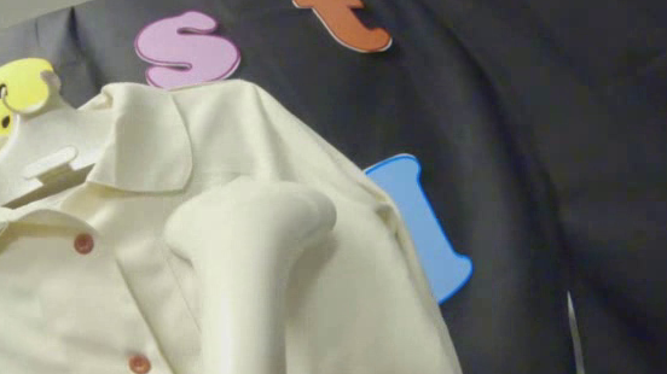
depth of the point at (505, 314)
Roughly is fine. Depth: 65 centimetres.
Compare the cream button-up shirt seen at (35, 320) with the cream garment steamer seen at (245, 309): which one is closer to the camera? It's the cream garment steamer.
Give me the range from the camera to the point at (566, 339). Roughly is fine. It's 71 centimetres away.
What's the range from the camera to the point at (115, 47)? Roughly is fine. 68 centimetres.
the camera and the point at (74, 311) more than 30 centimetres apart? nope
